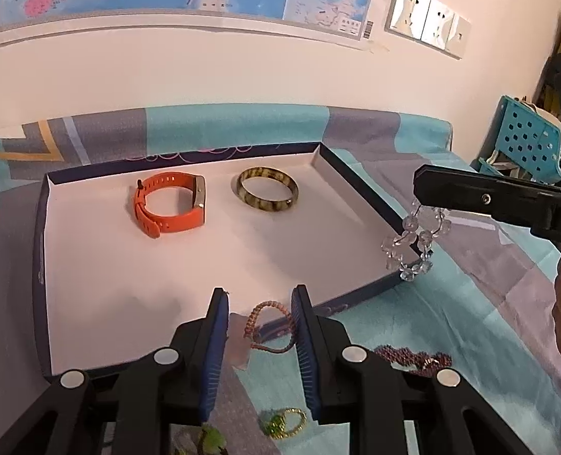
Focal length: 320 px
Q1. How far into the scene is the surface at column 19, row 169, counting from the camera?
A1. 25 centimeters

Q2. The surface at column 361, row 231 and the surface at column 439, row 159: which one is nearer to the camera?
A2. The surface at column 361, row 231

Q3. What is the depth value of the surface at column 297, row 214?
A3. 30 centimeters

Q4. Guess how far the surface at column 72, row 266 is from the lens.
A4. 19 centimeters

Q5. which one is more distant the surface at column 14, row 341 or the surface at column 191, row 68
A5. The surface at column 191, row 68

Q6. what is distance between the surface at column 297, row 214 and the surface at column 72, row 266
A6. 20 centimeters

